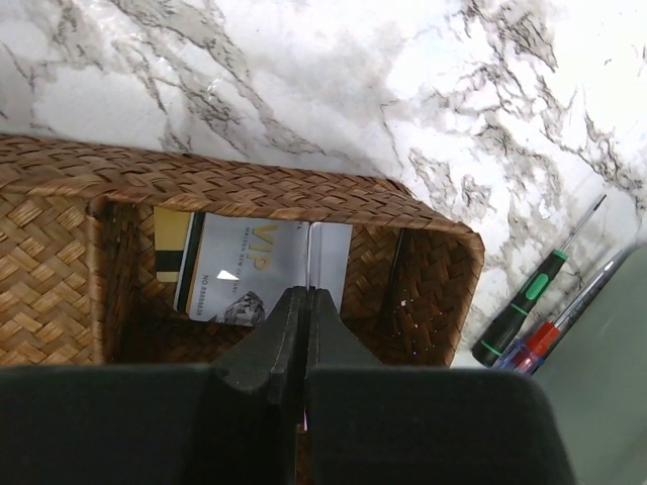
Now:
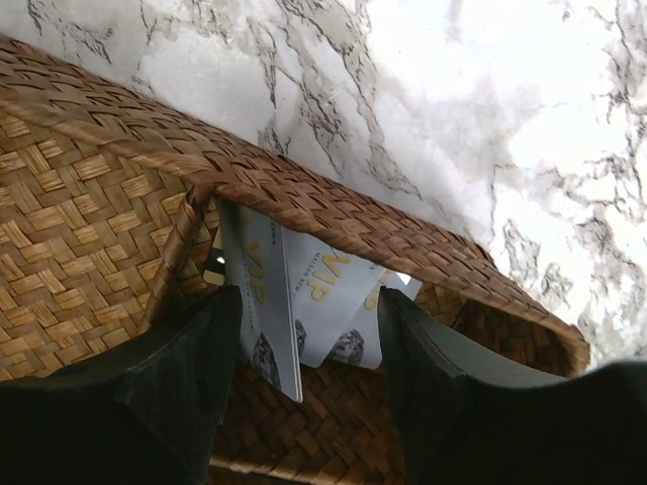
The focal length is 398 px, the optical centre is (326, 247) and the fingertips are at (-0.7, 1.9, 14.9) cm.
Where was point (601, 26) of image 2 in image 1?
out of view
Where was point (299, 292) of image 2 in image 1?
[243, 266]
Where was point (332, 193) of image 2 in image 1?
[233, 173]
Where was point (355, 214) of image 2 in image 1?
[253, 184]
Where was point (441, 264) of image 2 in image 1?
[332, 203]
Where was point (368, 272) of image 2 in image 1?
[297, 232]
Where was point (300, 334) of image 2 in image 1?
[257, 303]
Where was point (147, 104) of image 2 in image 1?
[46, 144]
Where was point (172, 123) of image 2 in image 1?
[68, 155]
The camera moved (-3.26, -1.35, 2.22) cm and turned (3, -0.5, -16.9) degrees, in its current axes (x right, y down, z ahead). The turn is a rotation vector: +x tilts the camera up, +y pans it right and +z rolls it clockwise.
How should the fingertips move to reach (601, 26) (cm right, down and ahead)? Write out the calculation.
In image 1: out of view, so can't triangulate
Depth by eye: about 17.7 cm
Right of the camera: about 12.4 cm
Down from the camera: about -10.0 cm
From the fingertips = (right, down, depth) - fingertips = (12.4, -10.0, 17.7) - (-0.7, 1.9, 14.9) = (13.1, -11.9, 2.8) cm
Between the fingers? no
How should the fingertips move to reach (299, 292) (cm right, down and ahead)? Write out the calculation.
In image 1: (243, 266)
Lens distortion: small
With the camera's turn undone = (243, 266) rotated by (-3, 0.5, 16.9) degrees = (241, 262)
Disparity in x = 241 - 299 = -58 px
Pixels from centre = 241 - 326 = -85 px
Depth = (focal length * move right - pixels from centre * move ahead) / disparity = (398 * (-3.26) - (-85) * 2.22) / (-58) = (-1297.48 - (-188.7)) / (-58) = -1108.78 / (-58) = 19.1 cm
Right of the camera = (x - centre x) * depth / focal length = (299 - 326) * 19.1 / 398 = -1.3 cm
Down from the camera = (y - centre y) * depth / focal length = (292 - 247) * 19.1 / 398 = 2.2 cm
From the fingertips = (right, down, depth) - fingertips = (-1.3, 2.2, 19.1) - (-0.7, 1.9, 14.9) = (-0.6, 0.3, 4.2) cm
Between the fingers? no
